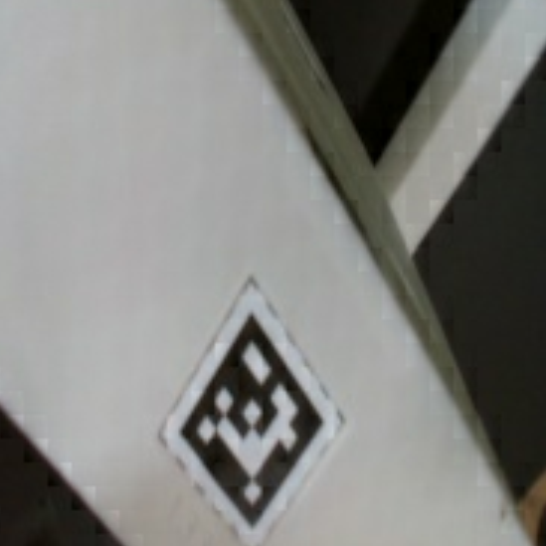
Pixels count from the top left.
Question: Length of the straight line joining the surface at (323, 299) and the surface at (156, 180)? Give it in inches. Format: JSON
Answer: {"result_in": 1.2}

Question: From where this photo was taken, how far away is the surface at (481, 371)? Give it in inches. Format: JSON
Answer: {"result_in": 11.3}

Question: How far away from the viewer does the surface at (287, 347) sit? Give it in inches. Format: JSON
Answer: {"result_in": 3.3}

Question: Compute the depth of the surface at (323, 299) in camera coordinates. Give it in inches. Format: JSON
Answer: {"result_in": 3.3}

Question: If I'm looking through this camera, how far away is the surface at (117, 186)? Give it in inches. Format: JSON
Answer: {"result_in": 3.0}

Question: Find the distance between the surface at (156, 49) and the camera. Give it in inches. Format: JSON
Answer: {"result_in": 2.8}

